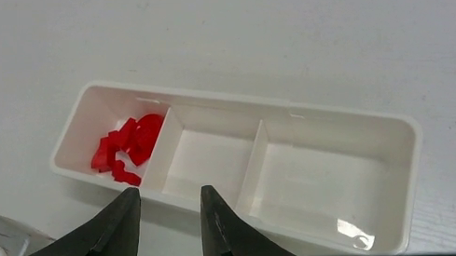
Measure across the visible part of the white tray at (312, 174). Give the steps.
Physical span ≈ 28.3 cm
Opposite edges: (58, 142), (413, 189)
Apparent span = √((413 - 58)² + (189 - 142)²) = 358 px
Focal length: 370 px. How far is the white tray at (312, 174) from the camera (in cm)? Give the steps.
Depth = focal length × physical span / apparent span = 370 × 28.3 / 358 = 29.2 cm
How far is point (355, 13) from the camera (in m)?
0.35
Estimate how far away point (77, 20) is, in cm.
50.5
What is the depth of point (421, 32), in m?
0.32
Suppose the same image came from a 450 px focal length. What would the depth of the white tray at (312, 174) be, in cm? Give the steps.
Depth = focal length × physical span / apparent span = 450 × 28.3 / 358 = 35.6 cm
